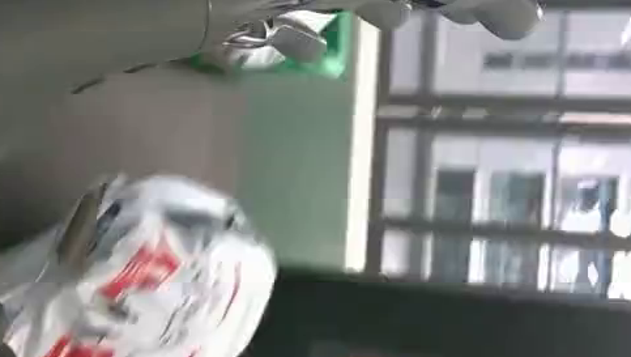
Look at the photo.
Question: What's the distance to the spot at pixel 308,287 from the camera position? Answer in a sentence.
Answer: From the viewpoint of this photo, the spot at pixel 308,287 is 0.383 m away.

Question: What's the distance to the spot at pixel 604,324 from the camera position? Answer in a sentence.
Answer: From the viewpoint of this photo, the spot at pixel 604,324 is 0.303 m away.

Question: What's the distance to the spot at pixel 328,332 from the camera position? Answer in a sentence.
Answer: From the viewpoint of this photo, the spot at pixel 328,332 is 0.375 m away.

